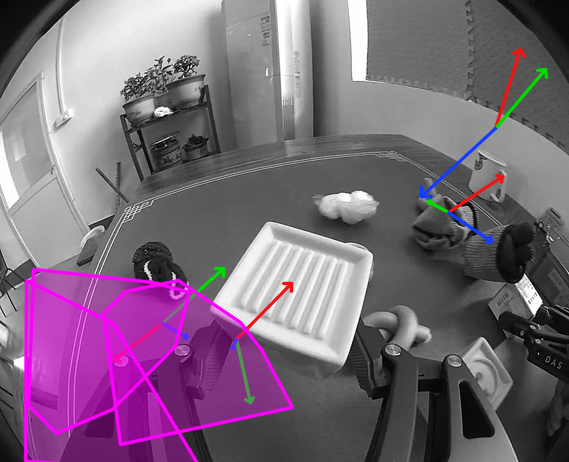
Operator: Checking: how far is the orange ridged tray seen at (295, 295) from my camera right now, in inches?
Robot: 3.3 in
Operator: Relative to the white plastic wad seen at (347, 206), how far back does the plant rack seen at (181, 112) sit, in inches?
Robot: 29.9 in
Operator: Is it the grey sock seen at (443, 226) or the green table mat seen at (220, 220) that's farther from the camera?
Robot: the green table mat
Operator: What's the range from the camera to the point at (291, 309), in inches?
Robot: 3.1 in
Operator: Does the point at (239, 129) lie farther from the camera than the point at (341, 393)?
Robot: yes
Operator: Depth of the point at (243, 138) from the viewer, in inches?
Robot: 51.9 in
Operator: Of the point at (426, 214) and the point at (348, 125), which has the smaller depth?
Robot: the point at (426, 214)
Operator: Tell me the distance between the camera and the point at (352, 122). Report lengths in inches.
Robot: 40.4 in
